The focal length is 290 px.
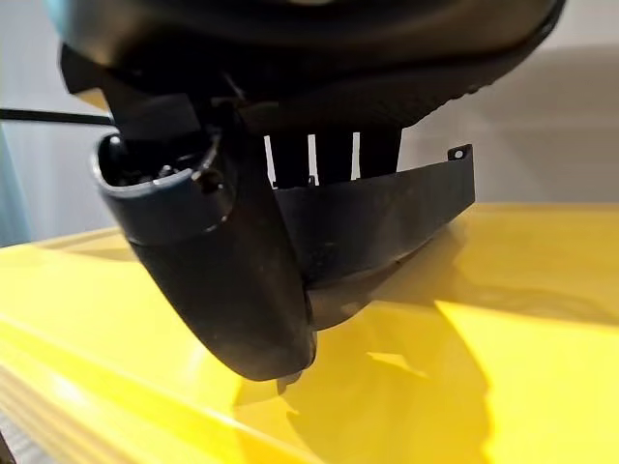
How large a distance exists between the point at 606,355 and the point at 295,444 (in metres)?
0.118

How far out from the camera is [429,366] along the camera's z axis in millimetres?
112

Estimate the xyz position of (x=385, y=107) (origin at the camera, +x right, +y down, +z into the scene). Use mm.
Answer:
(17, -30, 64)

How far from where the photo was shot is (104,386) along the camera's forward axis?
0.128m

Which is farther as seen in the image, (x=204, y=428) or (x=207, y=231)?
(x=204, y=428)

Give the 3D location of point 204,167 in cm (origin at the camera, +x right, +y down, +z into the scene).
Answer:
(-1.9, -1.3, 5.3)

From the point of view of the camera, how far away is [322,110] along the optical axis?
6.1 cm

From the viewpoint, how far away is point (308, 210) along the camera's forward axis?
8.6 cm

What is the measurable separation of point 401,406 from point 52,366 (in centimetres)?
16.7

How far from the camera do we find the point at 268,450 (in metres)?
0.091

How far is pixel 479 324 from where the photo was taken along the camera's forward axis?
0.133m

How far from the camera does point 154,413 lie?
111 millimetres

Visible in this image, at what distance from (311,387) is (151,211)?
0.289 ft

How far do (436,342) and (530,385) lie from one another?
0.033 meters

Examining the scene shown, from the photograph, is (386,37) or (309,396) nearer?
(386,37)

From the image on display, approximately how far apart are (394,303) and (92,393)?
14.4 cm

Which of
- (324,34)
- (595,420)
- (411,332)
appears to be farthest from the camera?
(411,332)

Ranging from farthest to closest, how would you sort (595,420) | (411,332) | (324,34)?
(411,332), (595,420), (324,34)

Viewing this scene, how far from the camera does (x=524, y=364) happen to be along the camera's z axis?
10.7 centimetres

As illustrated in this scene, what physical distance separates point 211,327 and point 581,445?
0.102 meters

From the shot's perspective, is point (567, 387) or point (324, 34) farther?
point (567, 387)

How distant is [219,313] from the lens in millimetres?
65

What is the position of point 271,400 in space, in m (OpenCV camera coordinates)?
(-0.014, 0.058, 0.106)
